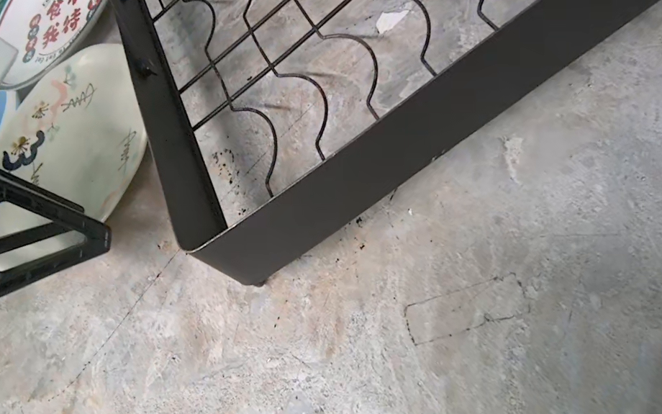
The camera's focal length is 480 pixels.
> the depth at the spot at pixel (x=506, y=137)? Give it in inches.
About 10.0 inches from the camera.
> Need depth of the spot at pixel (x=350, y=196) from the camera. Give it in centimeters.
Somewhere near 22.8 centimeters.
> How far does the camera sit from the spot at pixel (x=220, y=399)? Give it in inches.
I'd say 10.4 inches.
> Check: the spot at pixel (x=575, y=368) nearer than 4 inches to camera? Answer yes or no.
No
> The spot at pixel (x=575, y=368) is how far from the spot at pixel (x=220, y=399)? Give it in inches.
roughly 6.9 inches
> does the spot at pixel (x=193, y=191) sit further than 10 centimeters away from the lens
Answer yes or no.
Yes
